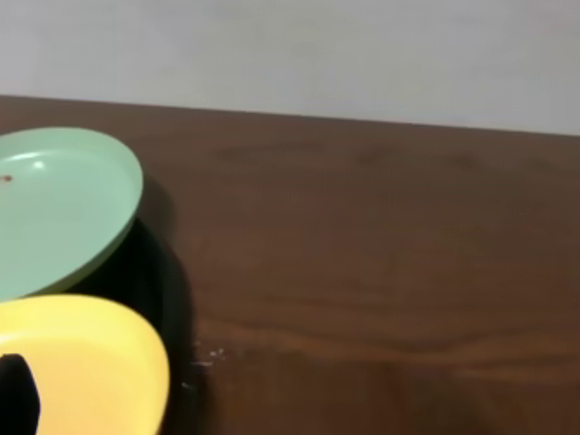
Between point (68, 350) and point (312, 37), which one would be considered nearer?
point (68, 350)

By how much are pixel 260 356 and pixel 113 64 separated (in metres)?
0.41

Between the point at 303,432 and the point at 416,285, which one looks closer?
the point at 303,432

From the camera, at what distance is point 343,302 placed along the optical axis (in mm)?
372

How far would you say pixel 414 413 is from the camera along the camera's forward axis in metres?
0.30

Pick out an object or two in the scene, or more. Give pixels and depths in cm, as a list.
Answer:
- yellow plate (77,370): 29.7 cm

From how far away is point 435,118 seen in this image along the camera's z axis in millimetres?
606

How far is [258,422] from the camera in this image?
297 millimetres

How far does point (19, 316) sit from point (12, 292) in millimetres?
44

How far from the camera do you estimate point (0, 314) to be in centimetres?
31.0

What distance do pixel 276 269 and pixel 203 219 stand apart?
83 millimetres

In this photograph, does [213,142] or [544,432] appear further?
[213,142]

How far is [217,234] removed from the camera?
17.04 inches

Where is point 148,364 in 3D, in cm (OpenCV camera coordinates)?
(-6.9, 7.2, 28.0)

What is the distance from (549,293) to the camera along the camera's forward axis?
1.253 ft

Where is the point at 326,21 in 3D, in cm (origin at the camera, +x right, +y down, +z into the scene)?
(3.7, -19.9, 56.1)

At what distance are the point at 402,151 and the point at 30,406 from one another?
495 millimetres

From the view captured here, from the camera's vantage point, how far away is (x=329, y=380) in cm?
32.0
